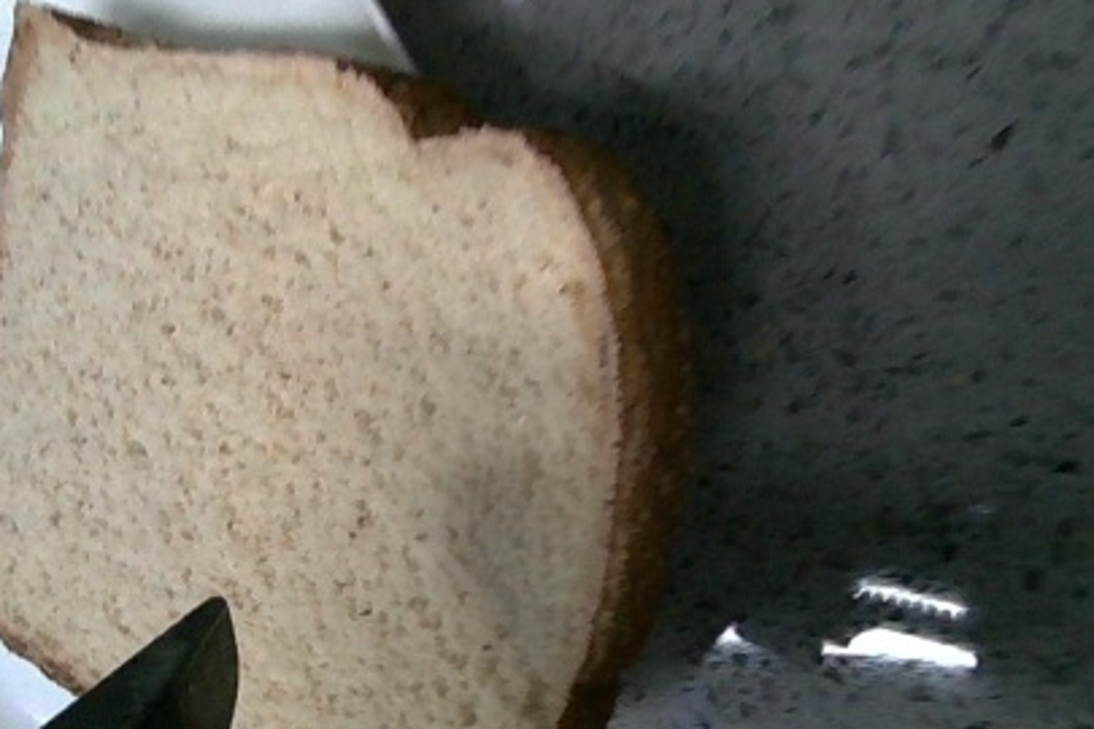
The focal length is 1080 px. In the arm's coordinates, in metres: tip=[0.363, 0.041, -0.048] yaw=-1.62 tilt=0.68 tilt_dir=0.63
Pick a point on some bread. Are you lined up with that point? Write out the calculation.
Bread: at (333, 346)
Going straight down, the gripper lands at: (796, 551)
Error right in the picture ≈ -0.051 m
Error up in the picture ≈ 0.027 m
Picture right, in the arm's axes = (cos(yaw), sin(yaw)) = (cos(-1.62), sin(-1.62)) = (-0.049, -0.999)
Picture up, in the arm's axes = (-sin(yaw), cos(yaw)) = (0.999, -0.049)
Move = error right × picture right + error up × picture up = -0.051 × (-0.049, -0.999) + 0.027 × (0.999, -0.049) = (0.029, 0.050) m
New position = tip + move = (0.363, 0.041) + (0.029, 0.050) = (0.392, 0.091) m
Distance to move = √(0.029² + 0.050²) = 0.058 m
Lined up (within 0.02 m)? 0.058 ≥ 0.02, so no
